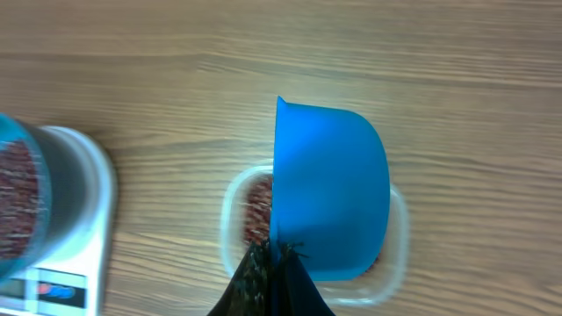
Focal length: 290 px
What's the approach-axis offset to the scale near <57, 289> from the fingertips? Around 15.7 cm
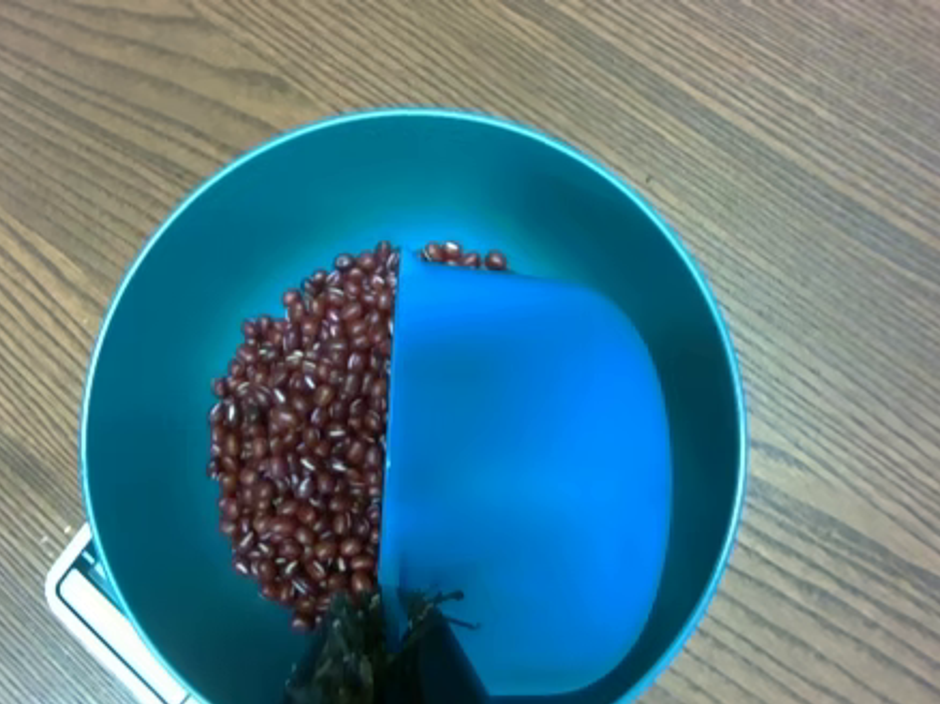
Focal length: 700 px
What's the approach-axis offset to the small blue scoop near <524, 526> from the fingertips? Around 1.2 cm
